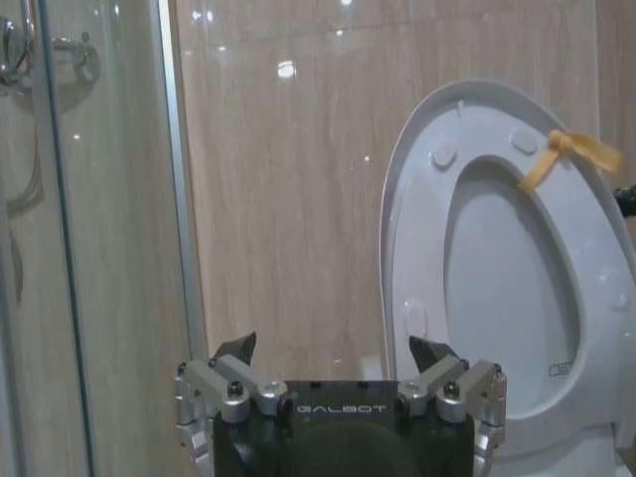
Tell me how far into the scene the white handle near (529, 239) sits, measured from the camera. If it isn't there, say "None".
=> None
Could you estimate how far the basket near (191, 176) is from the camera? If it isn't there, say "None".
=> None
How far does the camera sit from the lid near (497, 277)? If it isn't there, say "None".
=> around 55.5 centimetres
